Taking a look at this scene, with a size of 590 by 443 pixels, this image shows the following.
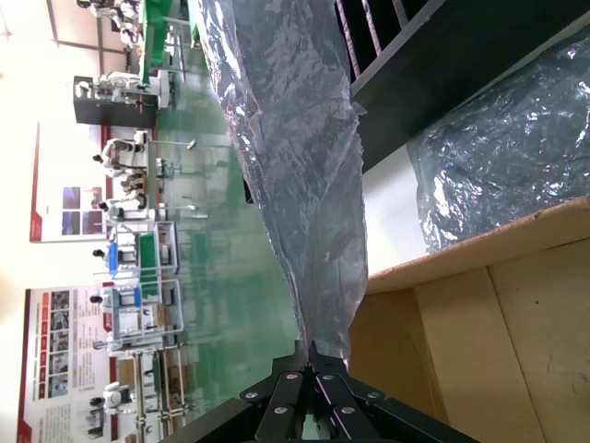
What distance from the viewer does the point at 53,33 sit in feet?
21.15

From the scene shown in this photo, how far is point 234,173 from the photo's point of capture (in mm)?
3640

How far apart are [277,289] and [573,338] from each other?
2.56m

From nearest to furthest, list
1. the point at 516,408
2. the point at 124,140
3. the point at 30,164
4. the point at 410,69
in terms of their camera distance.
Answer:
1. the point at 410,69
2. the point at 516,408
3. the point at 124,140
4. the point at 30,164

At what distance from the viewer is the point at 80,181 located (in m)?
6.66

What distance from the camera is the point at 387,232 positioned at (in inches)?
21.97

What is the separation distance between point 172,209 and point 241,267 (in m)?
3.55

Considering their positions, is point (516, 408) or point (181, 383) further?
point (181, 383)

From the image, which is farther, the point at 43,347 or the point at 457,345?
the point at 43,347

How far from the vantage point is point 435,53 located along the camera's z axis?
0.31 m

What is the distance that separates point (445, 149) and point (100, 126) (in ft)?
25.29

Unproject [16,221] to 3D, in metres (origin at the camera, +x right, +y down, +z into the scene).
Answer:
(-4.867, 0.039, 6.299)

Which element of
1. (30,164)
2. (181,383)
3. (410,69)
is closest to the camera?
(410,69)

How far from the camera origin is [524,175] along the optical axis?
0.37m

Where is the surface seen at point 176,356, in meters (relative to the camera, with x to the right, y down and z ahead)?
(-1.833, 2.162, 5.689)

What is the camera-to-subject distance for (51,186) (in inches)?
256.79

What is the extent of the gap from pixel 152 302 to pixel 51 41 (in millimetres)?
5165

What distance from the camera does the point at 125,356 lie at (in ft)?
18.78

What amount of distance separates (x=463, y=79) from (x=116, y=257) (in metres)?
6.49

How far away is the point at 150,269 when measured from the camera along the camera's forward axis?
5980mm

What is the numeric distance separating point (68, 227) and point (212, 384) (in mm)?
4133

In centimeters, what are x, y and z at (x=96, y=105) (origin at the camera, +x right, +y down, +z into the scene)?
(-353.5, -205.4, 646.3)
